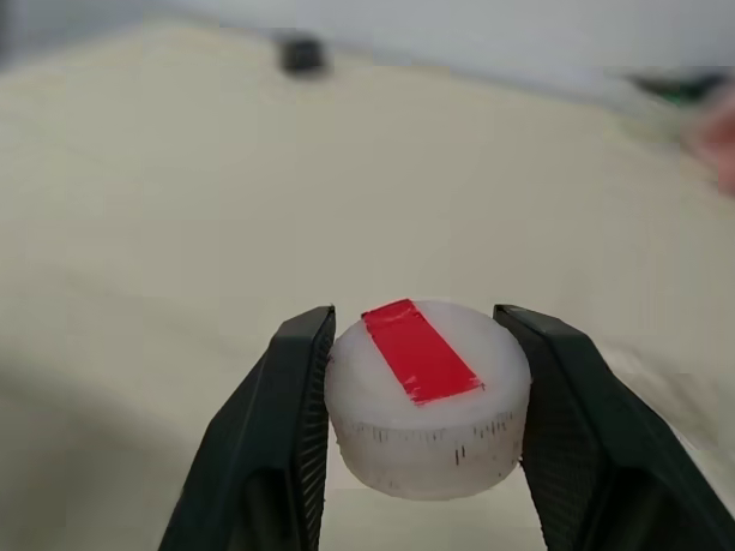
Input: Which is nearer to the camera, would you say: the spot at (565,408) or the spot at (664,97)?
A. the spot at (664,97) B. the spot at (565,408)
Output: B
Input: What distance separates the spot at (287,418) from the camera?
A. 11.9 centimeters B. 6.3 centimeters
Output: B
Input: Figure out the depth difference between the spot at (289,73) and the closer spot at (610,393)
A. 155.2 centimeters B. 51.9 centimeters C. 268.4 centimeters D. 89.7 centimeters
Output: B
